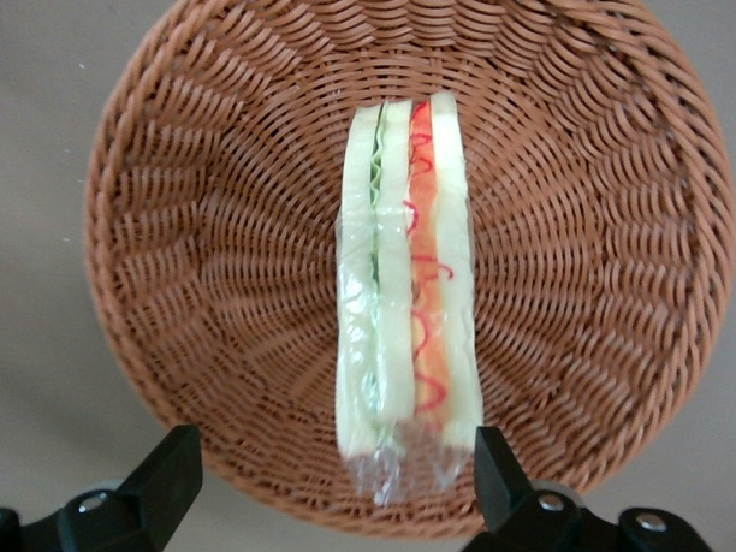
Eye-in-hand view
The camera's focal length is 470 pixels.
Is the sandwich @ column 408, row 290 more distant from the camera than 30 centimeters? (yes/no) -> No.
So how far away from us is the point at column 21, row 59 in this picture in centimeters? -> 25.5 centimeters.
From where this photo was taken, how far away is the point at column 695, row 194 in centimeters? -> 18.9 centimeters.
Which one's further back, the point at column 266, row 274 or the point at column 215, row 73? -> The point at column 266, row 274.
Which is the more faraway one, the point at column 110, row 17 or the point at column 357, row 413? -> The point at column 110, row 17.
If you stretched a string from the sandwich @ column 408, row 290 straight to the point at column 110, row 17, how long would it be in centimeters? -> 21.7 centimeters.
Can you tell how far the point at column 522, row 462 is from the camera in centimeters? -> 25.2 centimeters.
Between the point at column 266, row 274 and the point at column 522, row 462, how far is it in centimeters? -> 17.6 centimeters.
